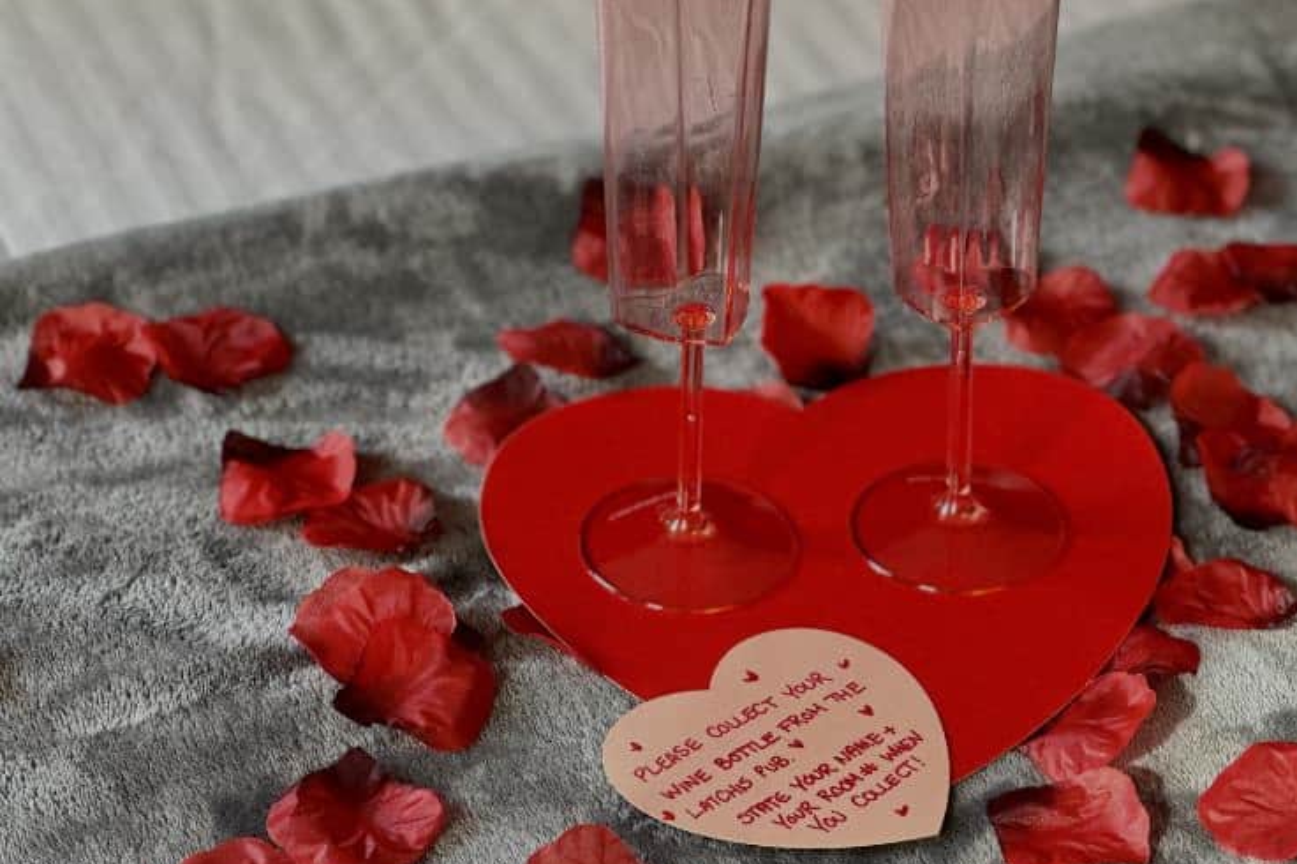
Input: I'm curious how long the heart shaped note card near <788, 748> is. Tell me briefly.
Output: That's around 3.8 in.
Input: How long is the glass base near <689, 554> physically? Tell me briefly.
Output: 2.6 in.
